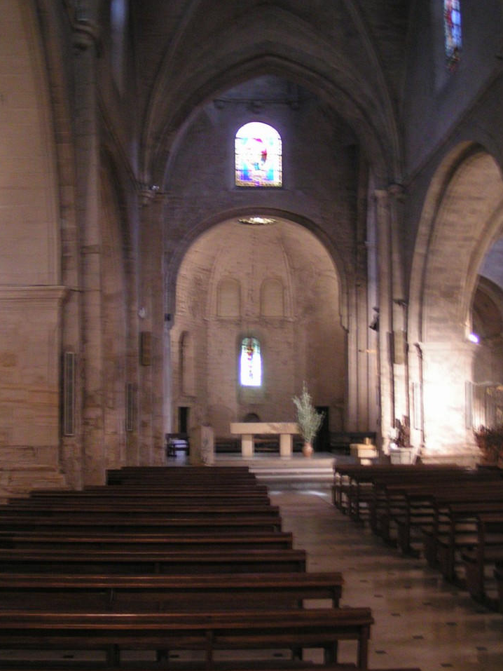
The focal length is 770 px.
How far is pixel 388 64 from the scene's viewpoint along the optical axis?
19.4m

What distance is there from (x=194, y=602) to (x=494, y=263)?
24.9m

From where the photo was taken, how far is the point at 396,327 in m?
19.2

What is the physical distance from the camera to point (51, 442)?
10.6 metres

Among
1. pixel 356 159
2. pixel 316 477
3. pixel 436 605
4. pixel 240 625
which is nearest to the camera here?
pixel 240 625

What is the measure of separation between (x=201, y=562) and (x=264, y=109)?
2413 centimetres

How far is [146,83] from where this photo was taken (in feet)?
63.5

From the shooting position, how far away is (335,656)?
378 cm

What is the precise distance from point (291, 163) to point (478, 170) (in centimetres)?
1161

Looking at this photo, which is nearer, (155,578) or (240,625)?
(240,625)

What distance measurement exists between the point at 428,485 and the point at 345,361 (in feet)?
58.3

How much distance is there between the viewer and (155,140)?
65.3 ft

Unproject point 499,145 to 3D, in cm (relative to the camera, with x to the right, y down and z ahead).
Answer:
(424, -325, 1309)

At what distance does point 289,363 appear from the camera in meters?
32.1

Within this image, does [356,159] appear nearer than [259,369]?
Yes

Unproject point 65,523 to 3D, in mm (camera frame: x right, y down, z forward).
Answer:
(-1652, 1667, 6833)

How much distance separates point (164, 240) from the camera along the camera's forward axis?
2635cm

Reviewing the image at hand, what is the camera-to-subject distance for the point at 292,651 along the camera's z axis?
15.4ft

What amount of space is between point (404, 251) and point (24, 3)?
12.0 metres

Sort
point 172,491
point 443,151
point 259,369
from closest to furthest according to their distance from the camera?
point 172,491 < point 443,151 < point 259,369

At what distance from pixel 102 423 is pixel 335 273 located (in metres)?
21.4

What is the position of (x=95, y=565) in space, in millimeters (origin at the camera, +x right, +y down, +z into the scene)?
(-1041, 1535, 5142)

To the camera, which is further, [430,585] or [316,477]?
[316,477]
